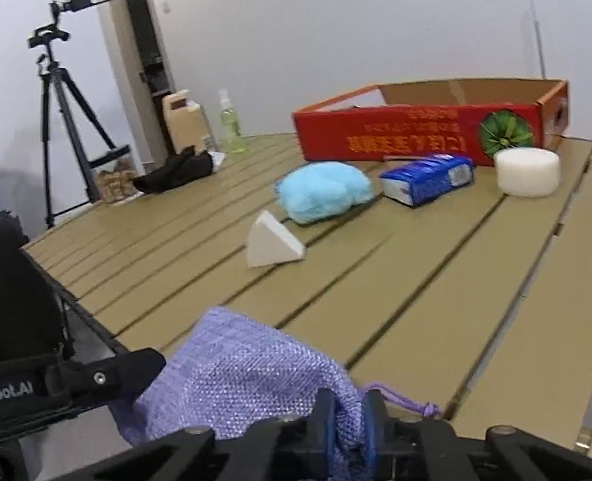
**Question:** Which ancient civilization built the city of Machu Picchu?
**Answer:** The Inca civilization

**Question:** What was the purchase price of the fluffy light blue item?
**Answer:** The photo cannot tell.

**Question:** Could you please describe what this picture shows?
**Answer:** A robotic gripper holds a purple woven pouch over a slatted table, on which rest a red cardboard box, a fluffy light blue item, a small blue package, white objects and several items further back.

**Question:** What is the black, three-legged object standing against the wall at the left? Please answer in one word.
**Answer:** Tripod

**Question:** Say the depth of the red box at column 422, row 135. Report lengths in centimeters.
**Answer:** 46.1 cm

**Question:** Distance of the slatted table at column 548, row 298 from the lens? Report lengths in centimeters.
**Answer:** 21.1 cm

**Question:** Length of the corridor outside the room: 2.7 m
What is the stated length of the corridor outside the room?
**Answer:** The corridor is stated to be 2.7 m long.

